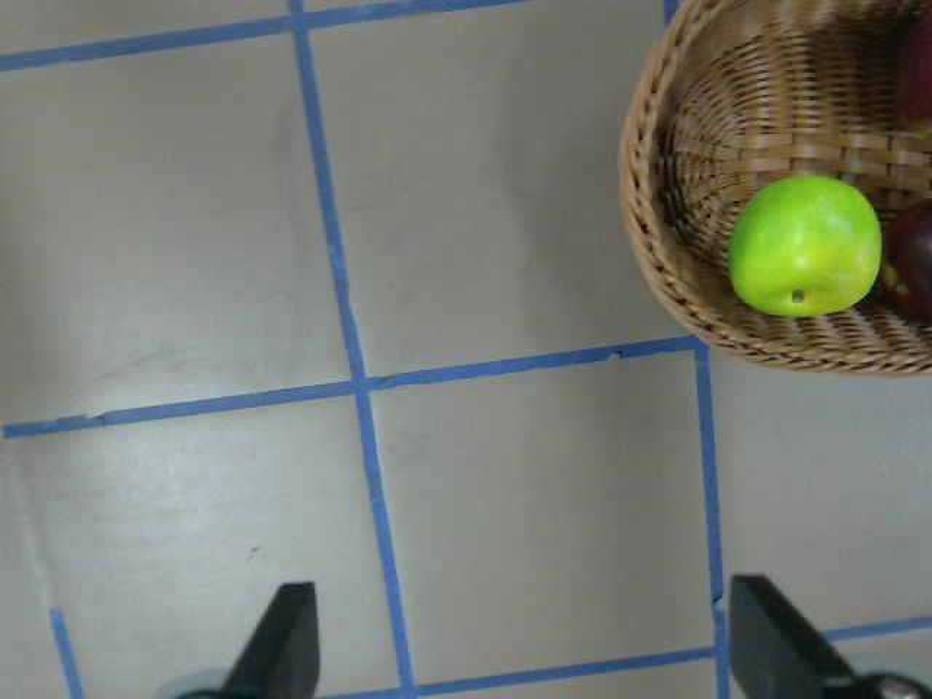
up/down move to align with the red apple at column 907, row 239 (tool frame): Up 96mm
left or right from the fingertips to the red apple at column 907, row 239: Right
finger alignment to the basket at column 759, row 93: Right 170mm, up 188mm
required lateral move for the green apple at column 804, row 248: Right
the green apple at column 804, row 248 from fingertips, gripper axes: Right 170mm, up 89mm, forward 220mm
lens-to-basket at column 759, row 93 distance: 427mm
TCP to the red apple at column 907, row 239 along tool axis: 267mm
